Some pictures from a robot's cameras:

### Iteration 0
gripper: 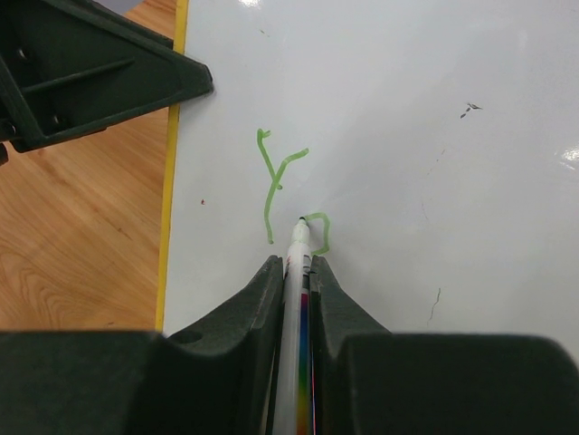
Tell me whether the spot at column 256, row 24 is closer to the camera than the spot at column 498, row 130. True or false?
False.
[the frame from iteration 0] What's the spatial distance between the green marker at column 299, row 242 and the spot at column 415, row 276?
2 inches.
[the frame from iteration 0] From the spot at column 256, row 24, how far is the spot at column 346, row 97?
2 inches.

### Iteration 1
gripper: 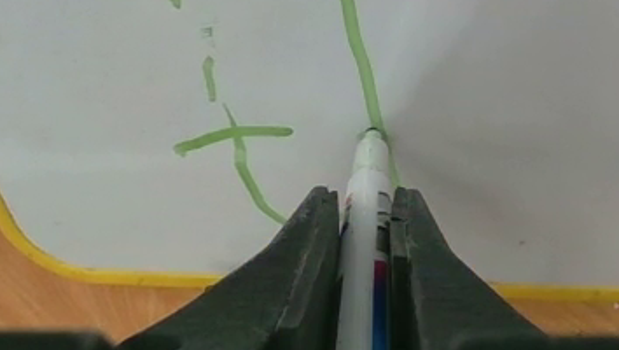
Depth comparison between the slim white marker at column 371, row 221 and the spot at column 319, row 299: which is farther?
The slim white marker at column 371, row 221.
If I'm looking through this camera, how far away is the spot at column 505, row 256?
8 inches.

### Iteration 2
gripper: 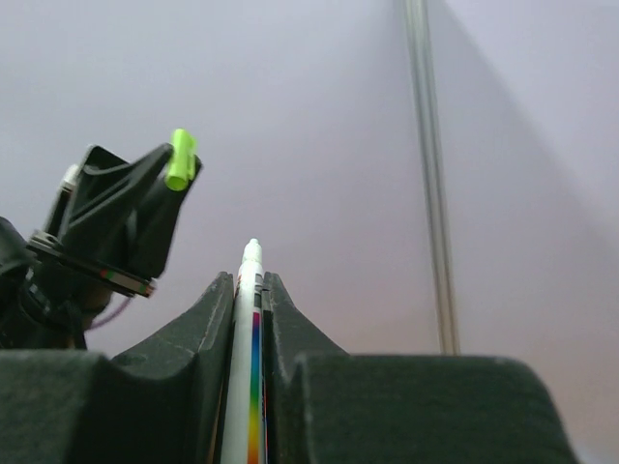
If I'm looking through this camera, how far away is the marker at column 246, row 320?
5 inches.
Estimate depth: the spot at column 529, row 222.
29 inches.
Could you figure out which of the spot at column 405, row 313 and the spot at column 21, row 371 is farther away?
The spot at column 405, row 313.
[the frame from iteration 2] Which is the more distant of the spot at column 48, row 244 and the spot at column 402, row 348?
The spot at column 402, row 348.
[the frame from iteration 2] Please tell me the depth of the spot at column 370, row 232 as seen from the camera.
34 inches.

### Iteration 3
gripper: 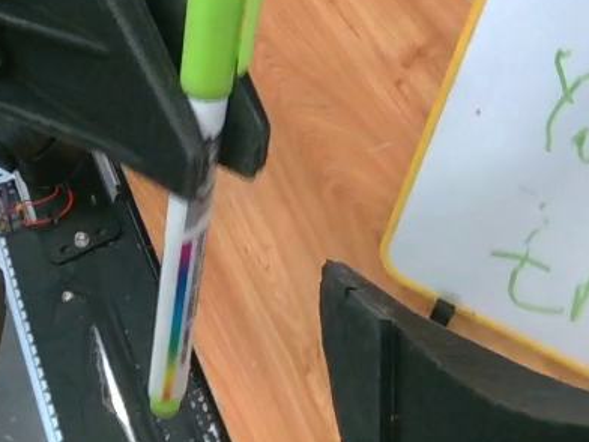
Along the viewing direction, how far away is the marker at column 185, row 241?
6 inches.
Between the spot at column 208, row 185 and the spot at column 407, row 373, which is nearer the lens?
The spot at column 407, row 373.
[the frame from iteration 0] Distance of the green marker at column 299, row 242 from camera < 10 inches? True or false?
True.
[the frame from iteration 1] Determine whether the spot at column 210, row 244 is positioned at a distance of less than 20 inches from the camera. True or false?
True.
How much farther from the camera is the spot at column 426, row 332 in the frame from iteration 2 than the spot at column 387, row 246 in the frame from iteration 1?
32 inches.
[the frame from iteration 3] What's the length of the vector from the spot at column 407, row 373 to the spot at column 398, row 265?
16 inches.
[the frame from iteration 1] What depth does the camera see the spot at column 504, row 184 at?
8 inches.
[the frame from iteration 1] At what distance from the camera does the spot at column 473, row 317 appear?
3 inches.
